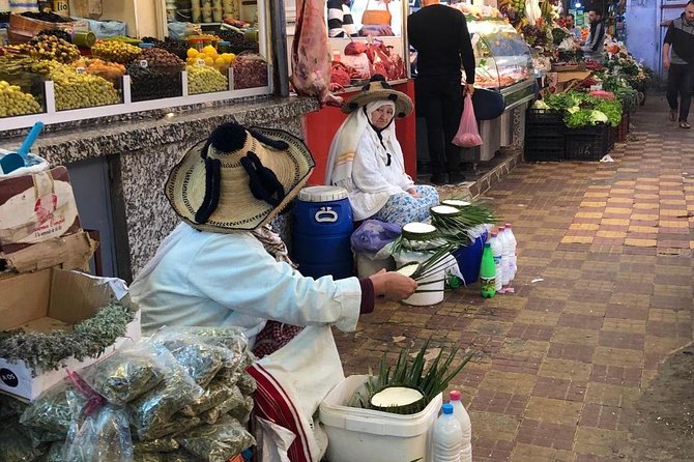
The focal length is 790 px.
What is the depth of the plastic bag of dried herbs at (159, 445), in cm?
211.1
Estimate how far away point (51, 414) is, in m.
2.04
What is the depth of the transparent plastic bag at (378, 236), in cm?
532.4
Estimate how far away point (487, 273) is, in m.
5.25
